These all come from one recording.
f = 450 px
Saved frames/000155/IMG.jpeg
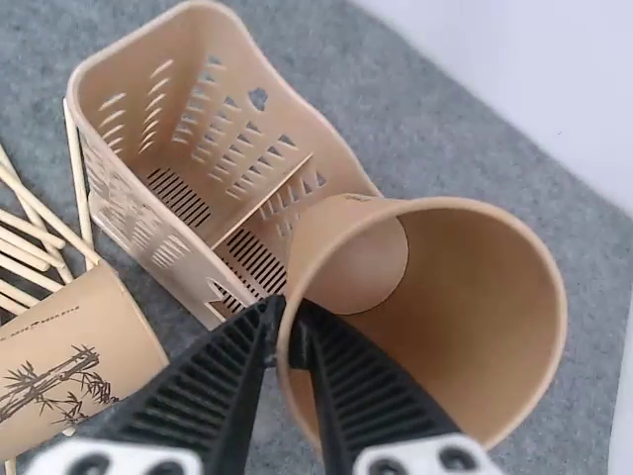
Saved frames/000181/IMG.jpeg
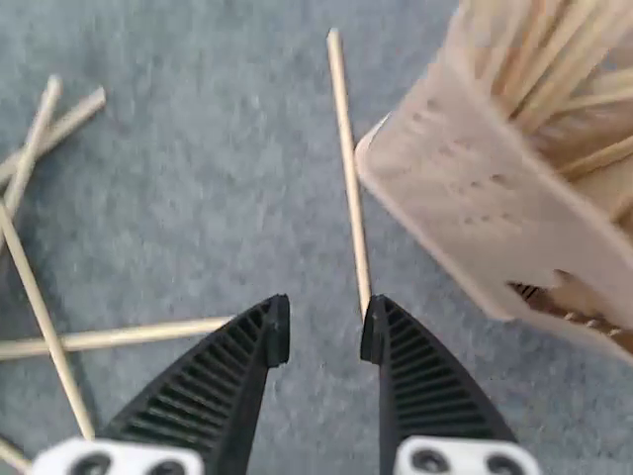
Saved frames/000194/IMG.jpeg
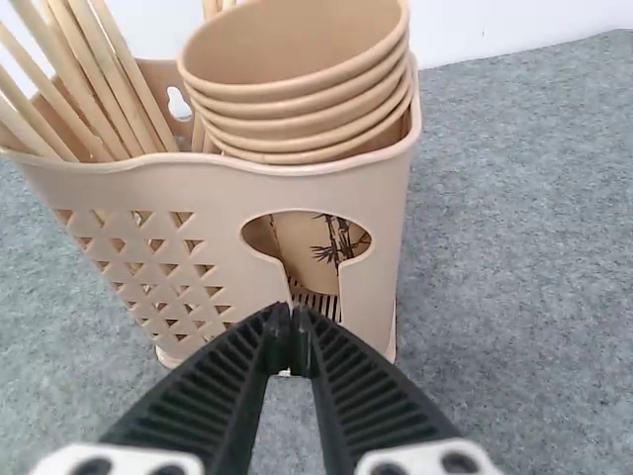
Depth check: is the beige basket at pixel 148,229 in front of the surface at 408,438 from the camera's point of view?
Nope
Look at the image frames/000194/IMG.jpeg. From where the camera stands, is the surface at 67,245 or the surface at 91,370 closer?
The surface at 91,370, it seems.
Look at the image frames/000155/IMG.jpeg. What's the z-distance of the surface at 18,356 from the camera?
It's about 8.1 in away.
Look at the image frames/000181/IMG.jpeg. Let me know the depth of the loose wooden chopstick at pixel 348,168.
10.0 in.
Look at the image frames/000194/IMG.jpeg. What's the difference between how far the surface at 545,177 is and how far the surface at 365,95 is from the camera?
Around 7.4 in, I think.
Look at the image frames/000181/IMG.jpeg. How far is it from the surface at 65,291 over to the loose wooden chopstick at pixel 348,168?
6.7 in
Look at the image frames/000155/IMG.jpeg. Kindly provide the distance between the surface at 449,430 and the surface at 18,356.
8.0 in or so.
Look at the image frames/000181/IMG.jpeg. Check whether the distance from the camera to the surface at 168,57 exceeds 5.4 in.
Yep
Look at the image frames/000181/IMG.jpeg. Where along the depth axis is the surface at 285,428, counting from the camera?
Roughly 10.0 in.
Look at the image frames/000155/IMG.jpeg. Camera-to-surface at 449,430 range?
It's about 3.2 in away.
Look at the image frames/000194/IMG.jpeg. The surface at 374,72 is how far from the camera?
Depth: 4.7 in.
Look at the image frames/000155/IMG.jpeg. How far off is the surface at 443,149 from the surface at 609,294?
Approximately 10.0 in.
